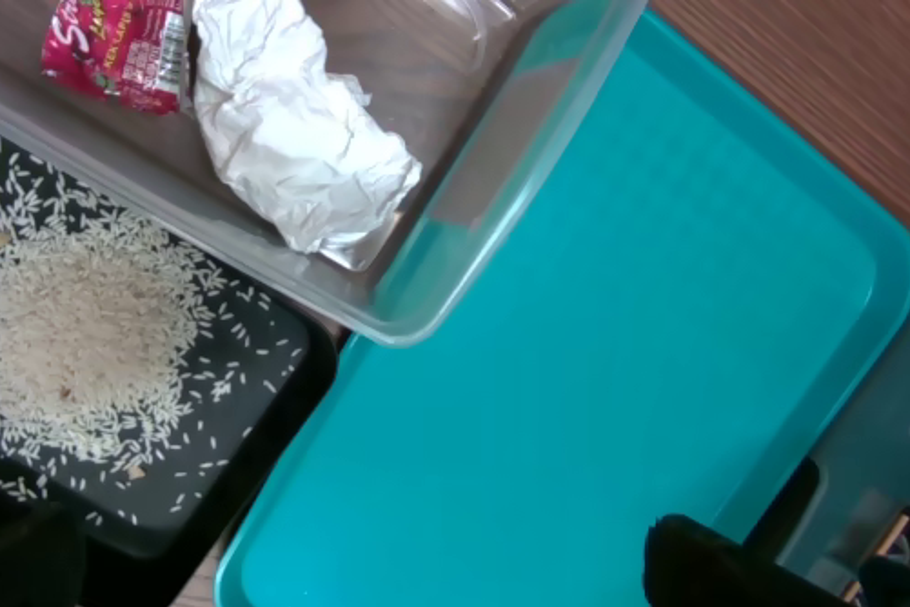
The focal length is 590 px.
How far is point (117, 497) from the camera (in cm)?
32.3
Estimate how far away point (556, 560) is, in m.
0.39
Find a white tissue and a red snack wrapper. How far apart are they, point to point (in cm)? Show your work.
White tissue: at (322, 171), depth ≈ 25.7 cm
Red snack wrapper: at (117, 39), depth ≈ 25.6 cm
Difference across the image ≈ 10.8 cm
Depth difference = 25.7 - 25.6 = 0.1 cm
Total distance = √(difference across the image² + depth difference²) = √(10.8² + 0.1²) = 10.8 cm
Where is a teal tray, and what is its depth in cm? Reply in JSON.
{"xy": [645, 362], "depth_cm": 36.2}
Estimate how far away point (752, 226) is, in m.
0.35
